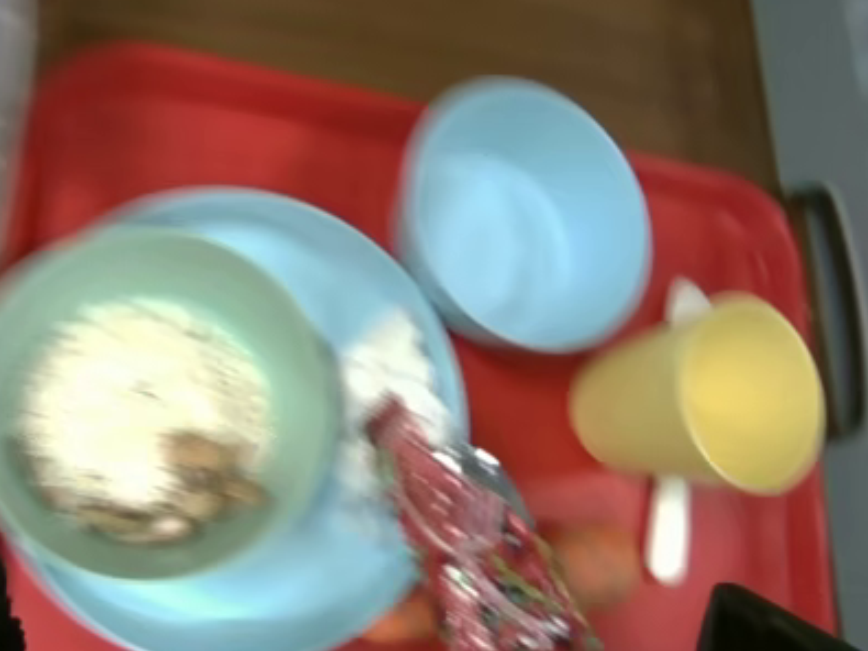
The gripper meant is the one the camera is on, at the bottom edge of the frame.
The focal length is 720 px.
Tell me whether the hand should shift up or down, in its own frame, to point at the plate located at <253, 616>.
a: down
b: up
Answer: a
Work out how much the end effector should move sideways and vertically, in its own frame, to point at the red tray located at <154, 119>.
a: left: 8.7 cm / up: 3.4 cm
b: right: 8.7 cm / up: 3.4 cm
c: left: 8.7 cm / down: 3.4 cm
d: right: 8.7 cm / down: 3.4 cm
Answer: a
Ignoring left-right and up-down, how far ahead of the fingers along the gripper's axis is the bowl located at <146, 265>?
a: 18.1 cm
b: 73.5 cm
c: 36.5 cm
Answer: a
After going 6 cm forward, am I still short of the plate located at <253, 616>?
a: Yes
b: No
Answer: a
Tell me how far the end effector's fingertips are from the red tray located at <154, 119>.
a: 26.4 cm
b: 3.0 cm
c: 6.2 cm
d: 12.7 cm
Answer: a
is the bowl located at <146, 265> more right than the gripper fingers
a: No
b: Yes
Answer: a
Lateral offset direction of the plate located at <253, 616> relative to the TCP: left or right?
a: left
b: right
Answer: a
